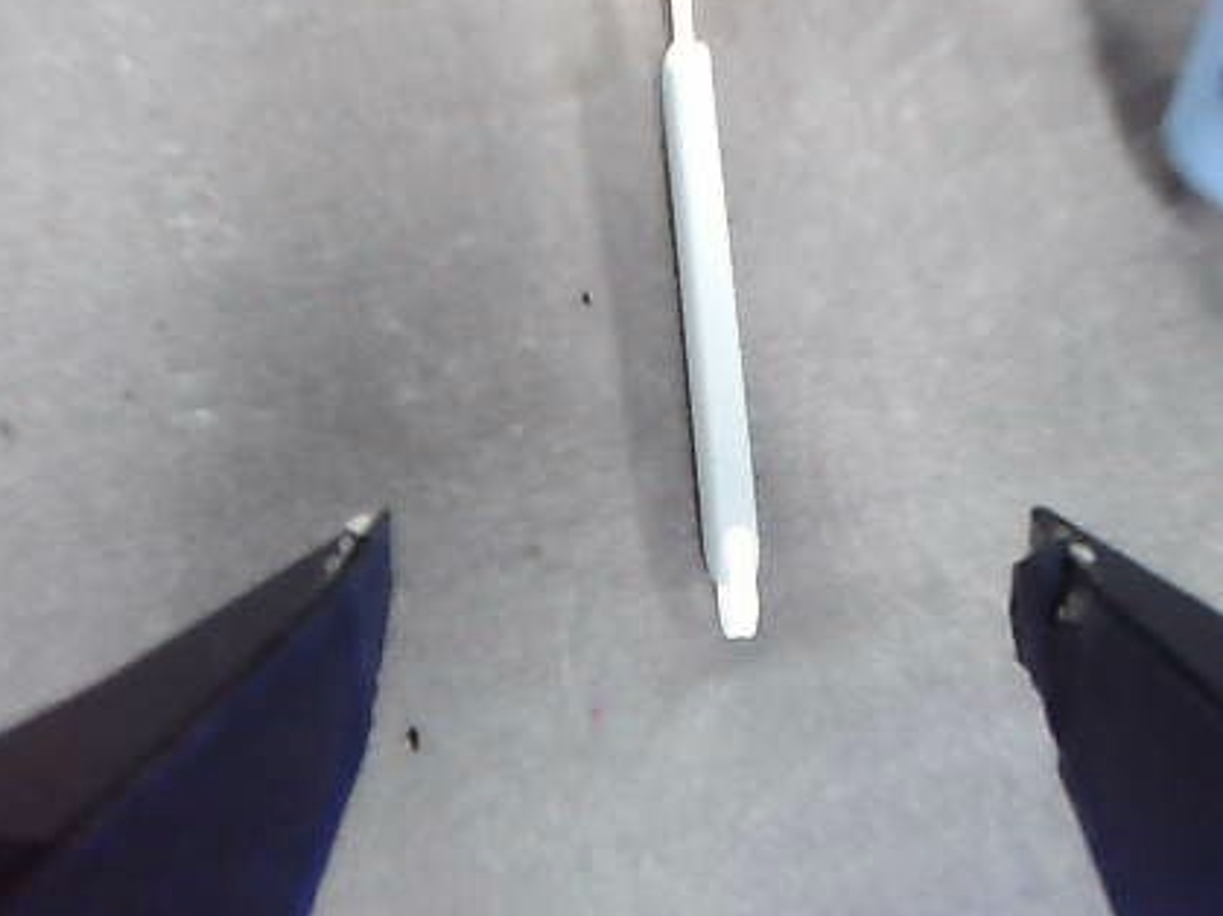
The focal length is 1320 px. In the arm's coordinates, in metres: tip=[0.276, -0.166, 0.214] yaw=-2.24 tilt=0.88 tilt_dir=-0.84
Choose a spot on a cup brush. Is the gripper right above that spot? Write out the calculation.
Cup brush: at (687, 144)
Where the gripper would land: (541, 828)
Gap right in the image ≈ 0.028 m
Gap up in the image ≈ 0.174 m
Image right, in the arm's axes = (cos(yaw), sin(yaw)) = (cos(-2.24), sin(-2.24)) = (-0.620, -0.784)
Image up, in the arm's axes = (-sin(yaw), cos(yaw)) = (0.784, -0.620)
Move = gap right × image right + gap up × image up = 0.028 × (-0.620, -0.784) + 0.174 × (0.784, -0.620) = (0.119, -0.130) m
Goal = tip + move = (0.276, -0.166) + (0.119, -0.130) = (0.395, -0.296) m
Distance to move = √(0.119² + (-0.130)²) = 0.176 m
Lined up (within 0.02 m)? 0.176 ≥ 0.02, so no
